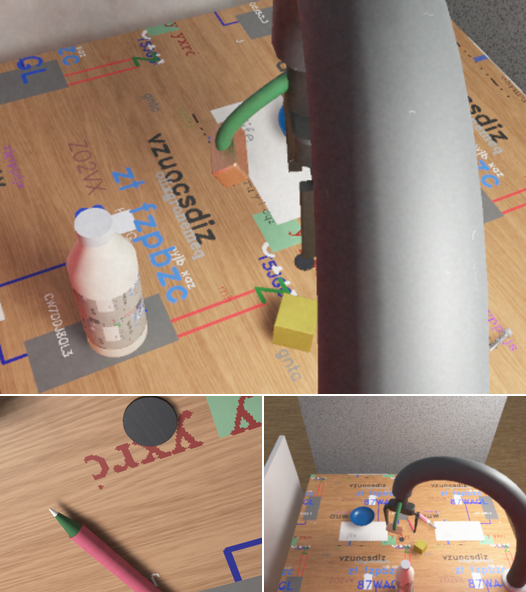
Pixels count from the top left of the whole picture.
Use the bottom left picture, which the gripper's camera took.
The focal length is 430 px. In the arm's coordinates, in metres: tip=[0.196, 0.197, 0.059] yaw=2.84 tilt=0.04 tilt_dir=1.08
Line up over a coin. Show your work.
Coin: at (149, 420)
Spot straight below the gripper: (155, 399)
Gap right in the image ≈ -0.002 m
Gap up in the image ≈ -0.009 m
Image right, in the arm's axes = (cos(yaw), sin(yaw)) = (cos(2.84), sin(2.84)) = (-0.955, 0.297)
Image up, in the arm's axes = (-sin(yaw), cos(yaw)) = (-0.297, -0.955)
Move = gap right * image right + gap up * image up = -0.002 * (-0.955, 0.297) + (-0.009) * (-0.297, -0.955) = (0.005, 0.008) m
New position = tip + move = (0.196, 0.197) + (0.005, 0.008) = (0.201, 0.205) m
Length of the move = sqrt(0.005^2 + 0.008^2) = 0.009 m
Lined up already (within 0.02 m)? 0.009 < 0.02, so yes
